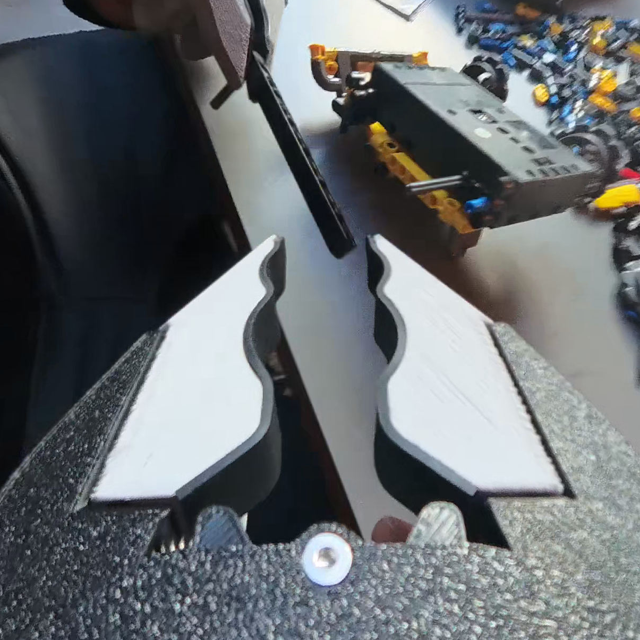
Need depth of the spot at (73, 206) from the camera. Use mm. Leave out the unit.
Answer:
295
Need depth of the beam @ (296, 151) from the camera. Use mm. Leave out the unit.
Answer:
160
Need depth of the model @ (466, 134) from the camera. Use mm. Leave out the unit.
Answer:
175
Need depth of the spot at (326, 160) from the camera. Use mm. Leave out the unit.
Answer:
242
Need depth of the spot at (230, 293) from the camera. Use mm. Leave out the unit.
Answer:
107
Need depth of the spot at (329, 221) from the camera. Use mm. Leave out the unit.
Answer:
155
